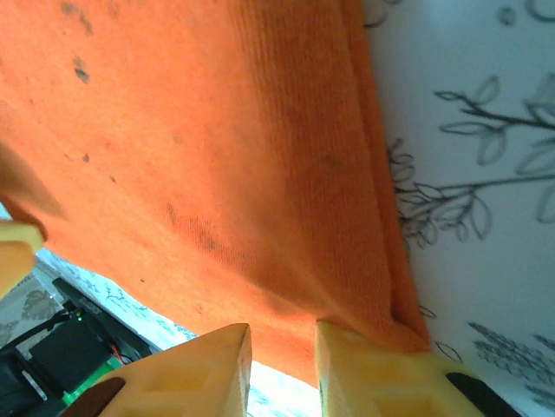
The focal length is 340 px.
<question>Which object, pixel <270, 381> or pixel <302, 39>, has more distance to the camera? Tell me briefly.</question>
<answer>Looking at pixel <270, 381> and pixel <302, 39>, the one further back is pixel <270, 381>.</answer>
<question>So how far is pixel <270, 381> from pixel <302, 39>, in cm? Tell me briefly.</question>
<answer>distance from pixel <270, 381> to pixel <302, 39> is roughly 15.0 centimetres</answer>
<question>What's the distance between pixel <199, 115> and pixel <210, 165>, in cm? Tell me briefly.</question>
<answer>The direct distance between pixel <199, 115> and pixel <210, 165> works out to 1.2 centimetres.</answer>
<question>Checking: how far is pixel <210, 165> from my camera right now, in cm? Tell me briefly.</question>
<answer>The depth of pixel <210, 165> is 7.5 centimetres.</answer>
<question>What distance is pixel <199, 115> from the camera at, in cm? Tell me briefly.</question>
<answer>In this image, the depth of pixel <199, 115> is roughly 6.8 centimetres.</answer>
